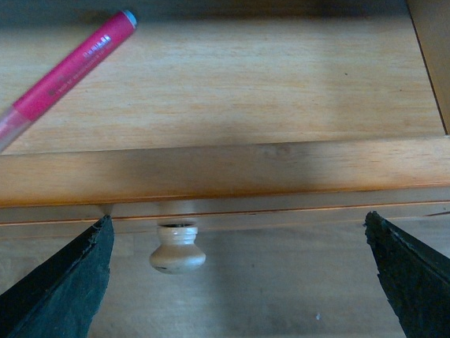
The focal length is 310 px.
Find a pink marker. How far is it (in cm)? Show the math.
Location: (60, 77)
Edge pixels: (44, 75), (62, 95)
Span in pixels = sqrt((62 - 44)^2 + (95 - 75)^2) = 27 px
Real span ≈ 1.6 cm
Distance = focal length * real span / span in pixels = 310 * 1.6 / 27 = 18.4 cm
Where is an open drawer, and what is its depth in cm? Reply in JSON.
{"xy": [217, 173], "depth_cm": 8.6}
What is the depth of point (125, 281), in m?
0.450
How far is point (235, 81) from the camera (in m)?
0.205
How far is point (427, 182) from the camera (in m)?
0.092
